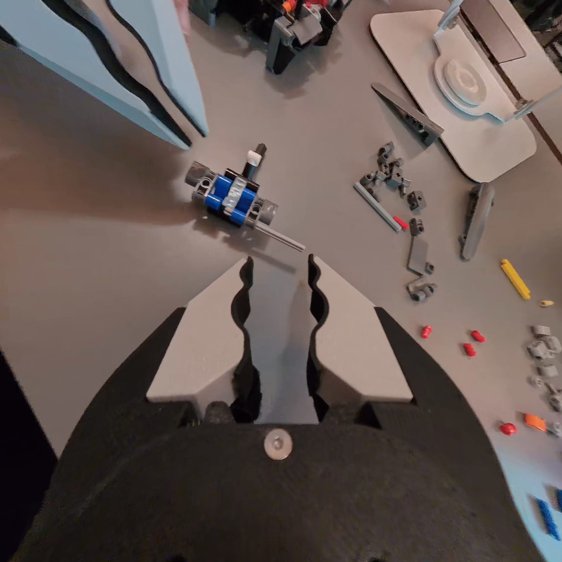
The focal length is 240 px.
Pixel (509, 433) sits 18 centimeters from the camera.
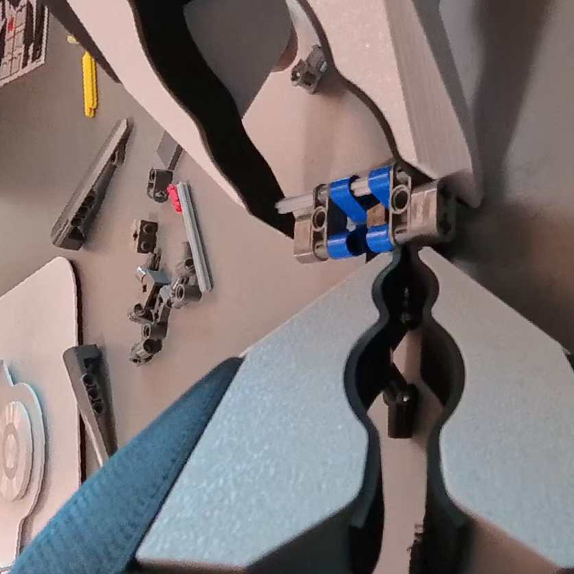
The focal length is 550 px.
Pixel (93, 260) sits 35 centimeters from the camera.
